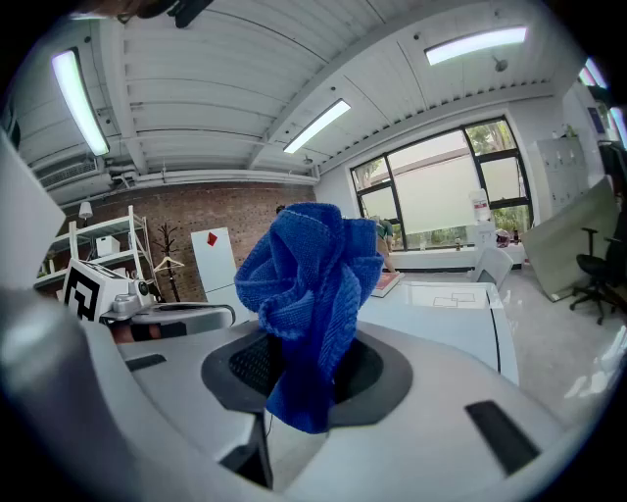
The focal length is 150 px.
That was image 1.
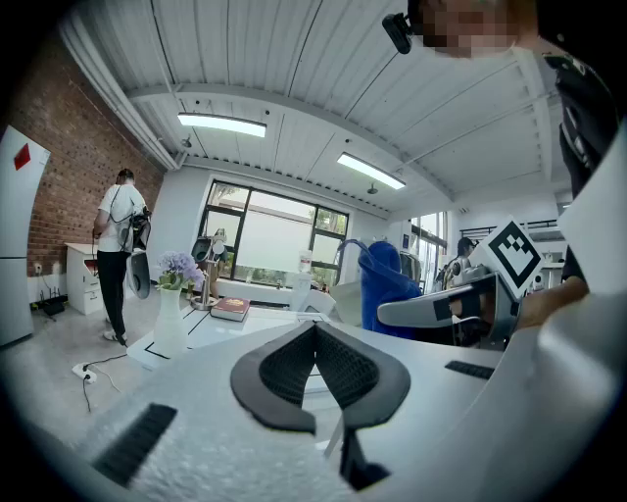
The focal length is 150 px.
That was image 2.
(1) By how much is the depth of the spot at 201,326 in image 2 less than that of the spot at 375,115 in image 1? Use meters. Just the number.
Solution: 1.39
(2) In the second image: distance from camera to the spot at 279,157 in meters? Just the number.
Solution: 2.41
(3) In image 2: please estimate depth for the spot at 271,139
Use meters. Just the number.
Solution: 1.97
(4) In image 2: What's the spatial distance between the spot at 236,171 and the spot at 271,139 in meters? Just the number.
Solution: 1.18
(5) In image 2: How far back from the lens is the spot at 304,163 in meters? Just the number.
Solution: 2.51
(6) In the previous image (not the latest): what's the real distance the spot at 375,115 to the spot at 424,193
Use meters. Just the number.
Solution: 1.65
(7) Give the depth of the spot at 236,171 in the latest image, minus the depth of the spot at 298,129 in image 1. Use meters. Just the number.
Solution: 0.61
